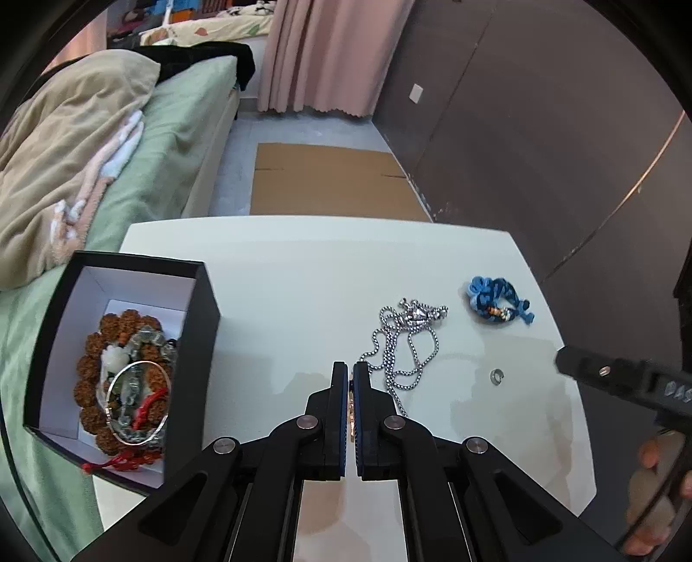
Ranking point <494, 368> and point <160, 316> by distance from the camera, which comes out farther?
point <494, 368>

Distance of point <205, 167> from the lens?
approximately 537 mm

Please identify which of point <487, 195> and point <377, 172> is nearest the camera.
point <487, 195>

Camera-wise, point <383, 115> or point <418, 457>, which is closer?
point <418, 457>

